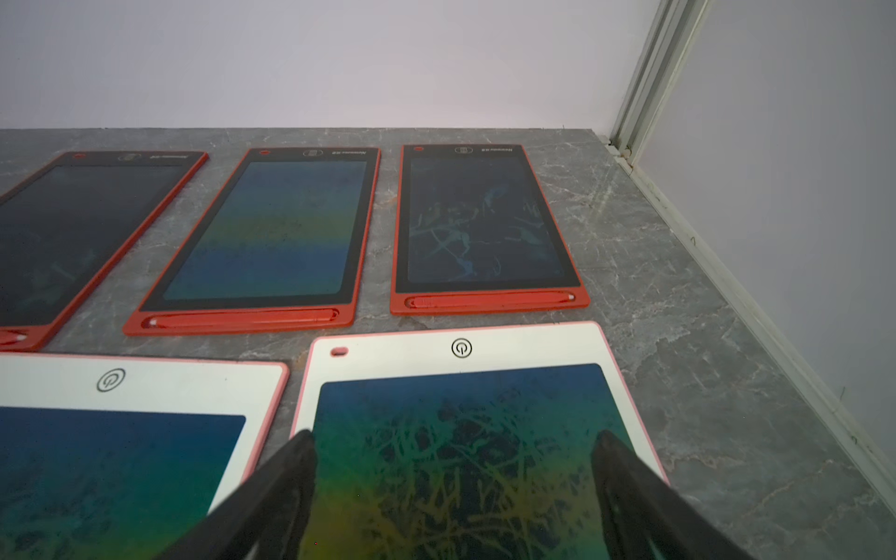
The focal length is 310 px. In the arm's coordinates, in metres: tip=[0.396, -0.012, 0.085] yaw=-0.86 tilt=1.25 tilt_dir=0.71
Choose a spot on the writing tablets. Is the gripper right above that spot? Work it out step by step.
Writing tablets: pixel (461, 436)
Where the gripper would land: (450, 505)
Error right in the image ≈ 0.005 m
Error up in the image ≈ 0.029 m
Image right, in the arm's axes = (cos(yaw), sin(yaw)) = (cos(-0.86), sin(-0.86)) = (0.652, -0.758)
Image up, in the arm's axes = (-sin(yaw), cos(yaw)) = (0.758, 0.652)
Move = error right × image right + error up × image up = 0.005 × (0.652, -0.758) + 0.029 × (0.758, 0.652) = (0.025, 0.015) m
Goal = tip + move = (0.396, -0.012) + (0.025, 0.015) = (0.421, 0.003) m
Length of the move = √(0.025² + 0.015²) = 0.029 m
Lined up (within 0.02 m)? 0.029 ≥ 0.02, so no
